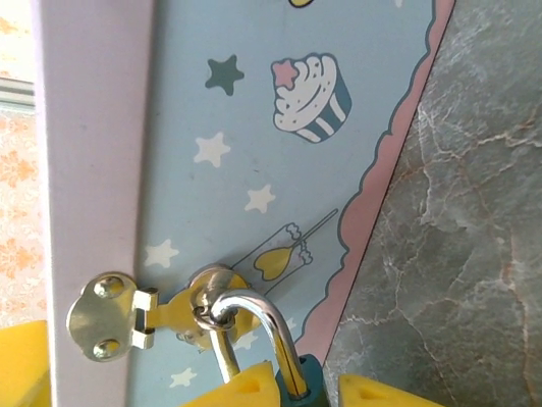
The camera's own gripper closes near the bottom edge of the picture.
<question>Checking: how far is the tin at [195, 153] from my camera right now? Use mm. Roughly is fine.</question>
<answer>Approx. 82 millimeters.</answer>
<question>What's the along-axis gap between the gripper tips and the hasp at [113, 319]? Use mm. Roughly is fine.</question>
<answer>Approx. 5 millimeters.</answer>
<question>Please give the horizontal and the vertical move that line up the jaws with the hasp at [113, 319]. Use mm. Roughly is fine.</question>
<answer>Left by 48 millimeters, up by 17 millimeters.</answer>
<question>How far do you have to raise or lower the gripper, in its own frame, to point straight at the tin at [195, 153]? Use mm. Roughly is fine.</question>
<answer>Up by 53 millimeters.</answer>
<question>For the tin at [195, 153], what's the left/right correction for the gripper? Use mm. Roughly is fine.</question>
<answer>Left by 26 millimeters.</answer>
